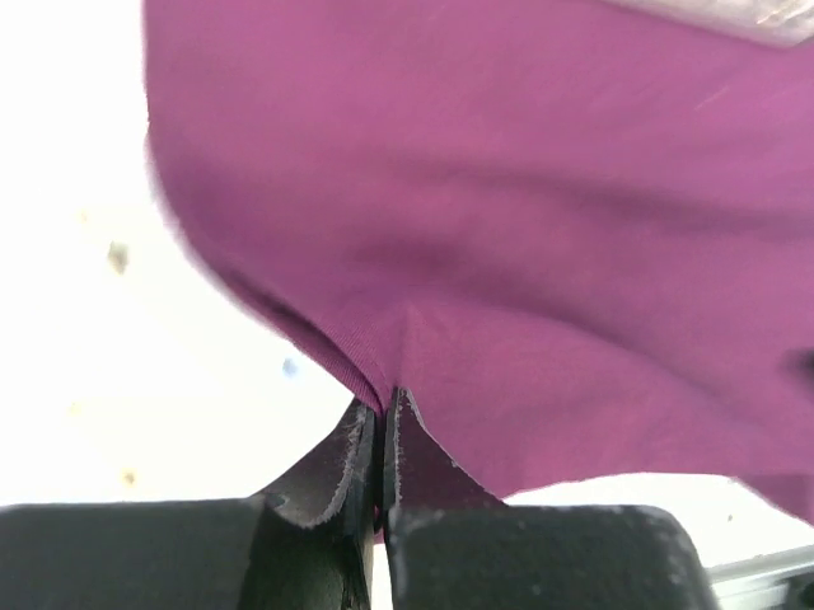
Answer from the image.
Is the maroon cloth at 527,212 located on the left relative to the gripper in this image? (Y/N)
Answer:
N
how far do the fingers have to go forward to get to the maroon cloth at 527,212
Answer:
Still 0.146 m.
